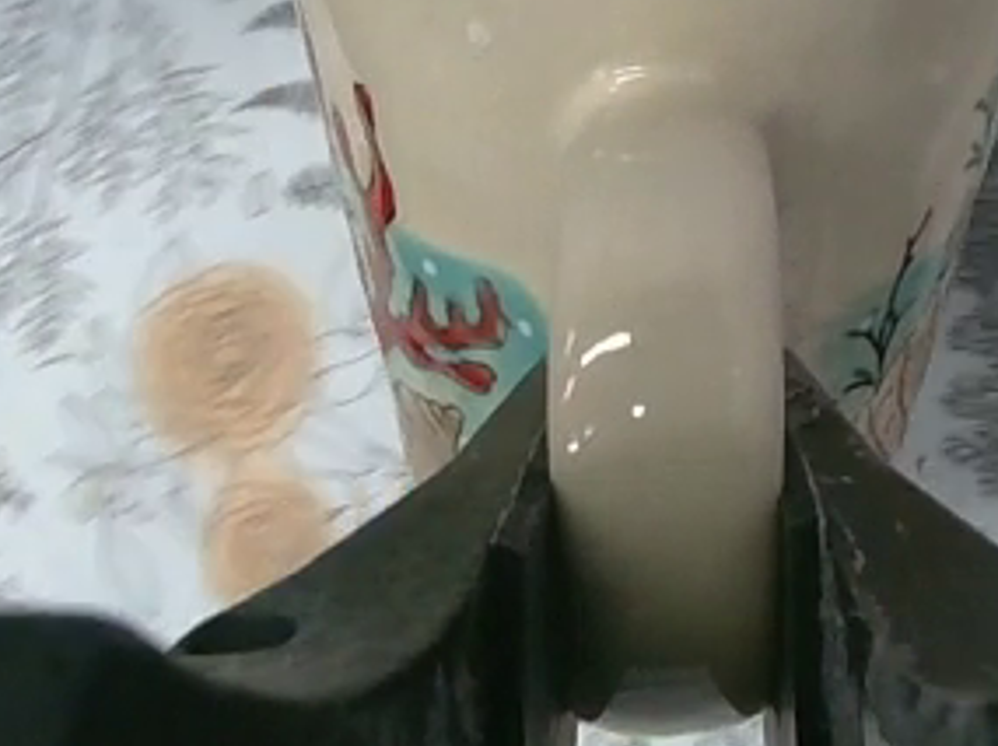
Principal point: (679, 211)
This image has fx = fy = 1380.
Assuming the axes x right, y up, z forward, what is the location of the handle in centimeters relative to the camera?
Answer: (-0.1, -0.3, 11.1)
